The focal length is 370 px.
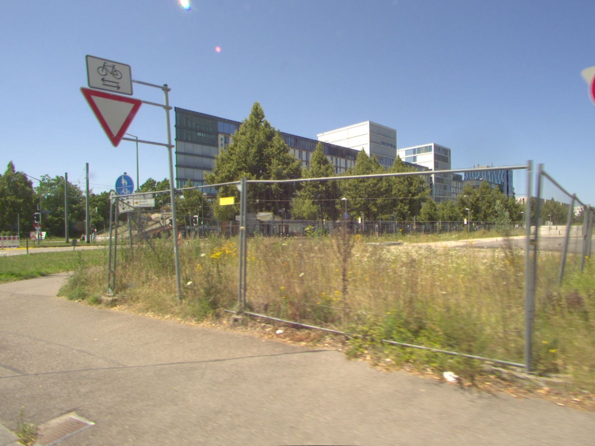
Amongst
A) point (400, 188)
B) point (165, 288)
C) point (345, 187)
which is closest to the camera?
point (165, 288)

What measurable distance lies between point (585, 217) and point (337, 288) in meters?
11.1

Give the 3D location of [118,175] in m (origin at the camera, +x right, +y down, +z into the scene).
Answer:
(-4.73, -1.22, 9.97)

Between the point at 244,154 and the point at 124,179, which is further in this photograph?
the point at 244,154

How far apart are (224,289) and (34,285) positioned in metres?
7.47

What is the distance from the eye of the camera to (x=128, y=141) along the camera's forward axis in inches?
226

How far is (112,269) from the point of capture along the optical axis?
24.3ft

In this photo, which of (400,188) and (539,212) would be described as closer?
(539,212)

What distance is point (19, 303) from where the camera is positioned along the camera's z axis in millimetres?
7506

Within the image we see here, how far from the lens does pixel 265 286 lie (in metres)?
4.84

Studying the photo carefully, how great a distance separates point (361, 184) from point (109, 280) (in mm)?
45867

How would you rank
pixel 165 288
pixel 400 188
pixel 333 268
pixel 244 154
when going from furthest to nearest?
pixel 400 188 → pixel 244 154 → pixel 165 288 → pixel 333 268

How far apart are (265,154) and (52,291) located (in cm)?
2984

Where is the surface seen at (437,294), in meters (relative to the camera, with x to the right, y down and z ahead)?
(2.46, 1.21, 6.26)

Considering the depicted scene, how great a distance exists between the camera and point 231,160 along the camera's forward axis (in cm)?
3903

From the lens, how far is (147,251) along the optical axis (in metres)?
8.50

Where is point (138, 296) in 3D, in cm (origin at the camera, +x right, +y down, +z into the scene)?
(-279, 126, 659)

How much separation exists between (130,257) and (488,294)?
723cm

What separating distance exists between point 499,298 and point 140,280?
641cm

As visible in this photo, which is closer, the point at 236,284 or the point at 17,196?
the point at 236,284

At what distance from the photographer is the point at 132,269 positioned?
7876 mm

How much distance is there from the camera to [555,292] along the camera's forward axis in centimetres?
519

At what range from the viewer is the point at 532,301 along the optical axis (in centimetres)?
490
